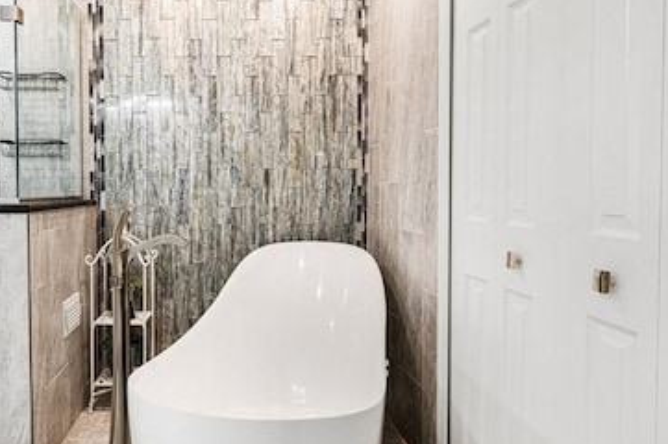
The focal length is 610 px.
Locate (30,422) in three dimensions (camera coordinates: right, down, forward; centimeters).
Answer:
(-114, 76, 215)

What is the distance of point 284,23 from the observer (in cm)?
333

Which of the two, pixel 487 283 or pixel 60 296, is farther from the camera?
pixel 60 296

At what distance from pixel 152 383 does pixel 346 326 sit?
1024 millimetres

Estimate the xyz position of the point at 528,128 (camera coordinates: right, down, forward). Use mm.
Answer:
(503, -250, 1726)

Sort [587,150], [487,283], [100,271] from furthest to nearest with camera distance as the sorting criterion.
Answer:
[100,271] > [487,283] > [587,150]

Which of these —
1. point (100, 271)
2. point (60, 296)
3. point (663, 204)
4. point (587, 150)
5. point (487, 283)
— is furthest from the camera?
point (100, 271)

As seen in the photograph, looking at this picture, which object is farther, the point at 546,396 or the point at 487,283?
the point at 487,283

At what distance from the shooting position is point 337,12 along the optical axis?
11.1ft

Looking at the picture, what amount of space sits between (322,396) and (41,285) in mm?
1209

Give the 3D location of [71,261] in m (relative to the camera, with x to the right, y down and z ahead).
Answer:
(-1.25, 0.19, 2.73)

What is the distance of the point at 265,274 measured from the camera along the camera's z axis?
9.49 ft

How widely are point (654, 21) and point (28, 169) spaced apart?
225 cm

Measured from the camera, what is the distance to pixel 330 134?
134 inches

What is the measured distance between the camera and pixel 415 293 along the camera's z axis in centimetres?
264

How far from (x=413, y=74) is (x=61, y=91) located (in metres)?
1.67

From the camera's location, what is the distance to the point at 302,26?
335 cm

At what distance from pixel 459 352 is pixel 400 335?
0.70 m

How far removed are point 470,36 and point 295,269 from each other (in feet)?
4.40

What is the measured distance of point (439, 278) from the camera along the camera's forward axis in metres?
2.32

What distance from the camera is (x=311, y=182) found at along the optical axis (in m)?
3.40

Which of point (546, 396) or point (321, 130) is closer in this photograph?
point (546, 396)

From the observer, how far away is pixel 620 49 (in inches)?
52.8
